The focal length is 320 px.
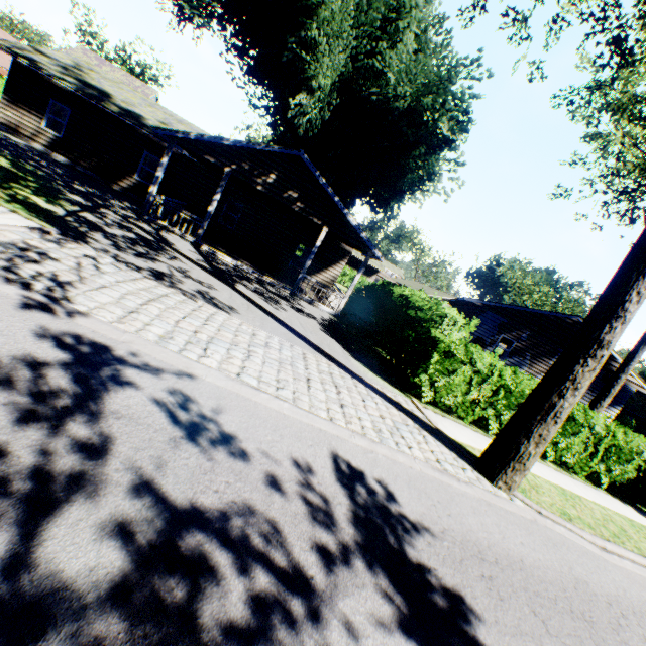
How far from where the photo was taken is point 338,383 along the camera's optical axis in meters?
7.61

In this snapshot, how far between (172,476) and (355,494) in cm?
232

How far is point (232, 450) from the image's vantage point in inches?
150

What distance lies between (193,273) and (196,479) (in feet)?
27.2

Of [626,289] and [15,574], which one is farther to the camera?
[626,289]

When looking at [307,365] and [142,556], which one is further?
[307,365]

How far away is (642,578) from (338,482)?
714 centimetres

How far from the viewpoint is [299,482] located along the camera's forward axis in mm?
3869

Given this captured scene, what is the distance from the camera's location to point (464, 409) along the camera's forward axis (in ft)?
32.3

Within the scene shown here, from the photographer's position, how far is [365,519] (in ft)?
12.7

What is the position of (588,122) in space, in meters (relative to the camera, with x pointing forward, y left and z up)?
(9.34, -7.69, 5.80)

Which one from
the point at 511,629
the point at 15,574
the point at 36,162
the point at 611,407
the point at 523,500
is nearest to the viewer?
the point at 15,574

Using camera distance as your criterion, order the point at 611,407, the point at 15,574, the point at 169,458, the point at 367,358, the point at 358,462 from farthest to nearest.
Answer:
the point at 611,407, the point at 367,358, the point at 358,462, the point at 169,458, the point at 15,574

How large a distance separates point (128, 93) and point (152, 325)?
73.7 ft

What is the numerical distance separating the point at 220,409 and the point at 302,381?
7.81 feet

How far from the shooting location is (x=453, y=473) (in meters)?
6.29

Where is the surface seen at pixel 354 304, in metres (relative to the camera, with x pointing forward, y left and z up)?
(27.77, -2.73, 1.61)

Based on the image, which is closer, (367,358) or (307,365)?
(307,365)

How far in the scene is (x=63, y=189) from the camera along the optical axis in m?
11.8

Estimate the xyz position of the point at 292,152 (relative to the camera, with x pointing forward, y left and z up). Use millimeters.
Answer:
(13867, 1322, 7302)

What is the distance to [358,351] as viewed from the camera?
12.0 meters

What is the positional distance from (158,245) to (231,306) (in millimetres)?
4440

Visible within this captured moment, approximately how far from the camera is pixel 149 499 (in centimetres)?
276
